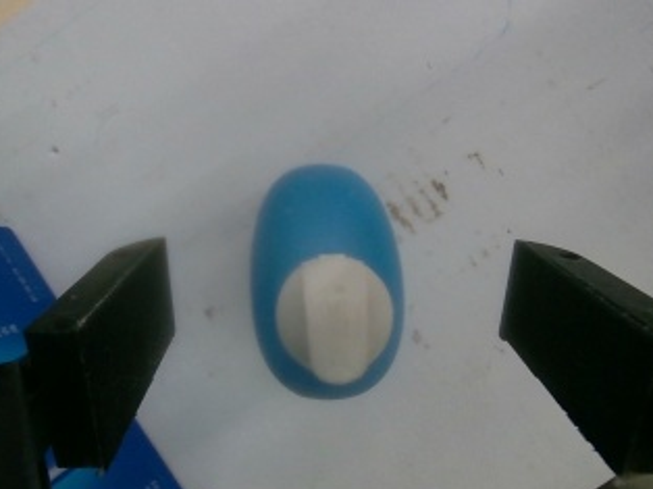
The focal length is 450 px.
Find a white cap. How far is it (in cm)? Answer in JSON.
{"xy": [333, 311], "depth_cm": 11.7}
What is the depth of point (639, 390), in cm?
6.8
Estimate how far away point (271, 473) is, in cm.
31.7
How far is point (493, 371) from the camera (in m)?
0.314
